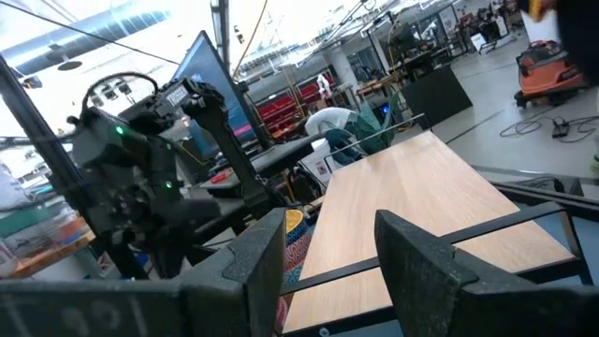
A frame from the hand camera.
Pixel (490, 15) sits 533.4 centimetres from the camera.
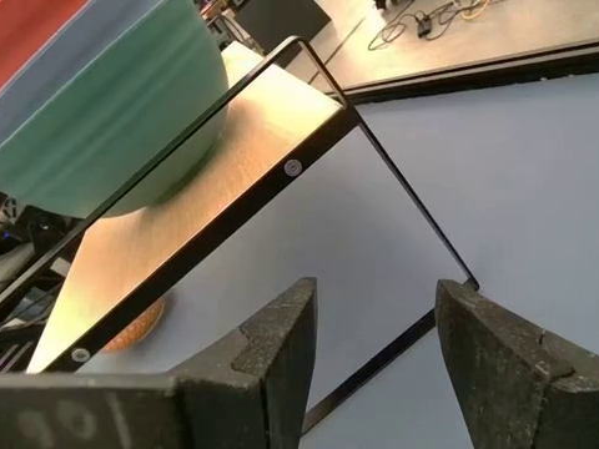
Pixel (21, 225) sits 70.0 centimetres from the camera.
